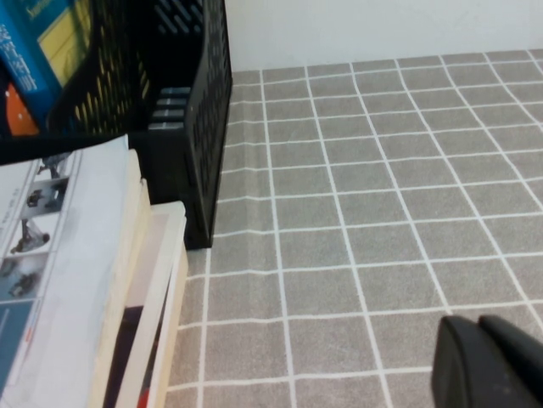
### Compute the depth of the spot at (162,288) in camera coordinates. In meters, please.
About 0.278 meters

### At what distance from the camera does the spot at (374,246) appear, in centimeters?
About 36.1 centimeters

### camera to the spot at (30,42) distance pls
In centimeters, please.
About 34.0 centimeters

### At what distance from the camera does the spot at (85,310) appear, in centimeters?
About 22.4 centimeters

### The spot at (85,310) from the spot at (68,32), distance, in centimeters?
About 25.3 centimeters

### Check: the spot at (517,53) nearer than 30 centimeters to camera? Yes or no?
No

